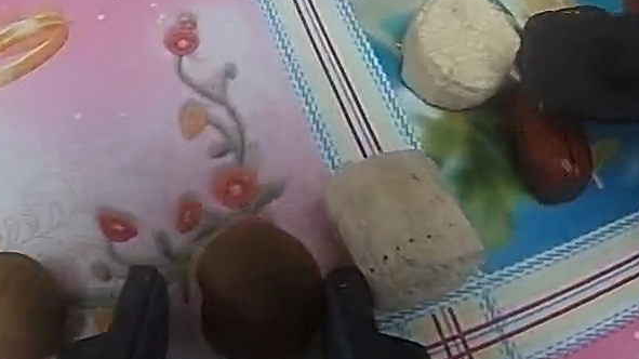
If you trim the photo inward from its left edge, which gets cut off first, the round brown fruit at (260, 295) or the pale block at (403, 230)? the round brown fruit
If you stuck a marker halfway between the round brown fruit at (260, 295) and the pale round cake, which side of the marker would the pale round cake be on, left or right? right
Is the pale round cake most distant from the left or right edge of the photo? left
